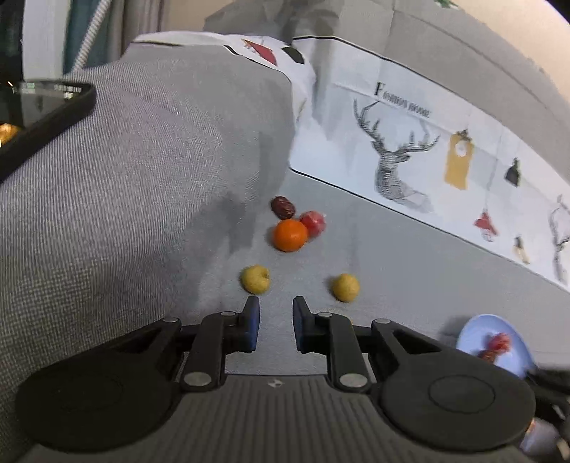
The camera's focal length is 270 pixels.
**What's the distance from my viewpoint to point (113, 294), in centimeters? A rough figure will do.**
~8cm.

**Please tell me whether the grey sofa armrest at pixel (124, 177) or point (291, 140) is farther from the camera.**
Point (291, 140).

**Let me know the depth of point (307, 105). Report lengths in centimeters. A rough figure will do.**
~43cm.

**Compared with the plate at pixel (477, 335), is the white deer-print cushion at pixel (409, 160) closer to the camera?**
Nope.

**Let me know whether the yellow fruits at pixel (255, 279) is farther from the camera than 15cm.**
Yep.

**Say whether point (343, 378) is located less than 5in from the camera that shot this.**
Yep.

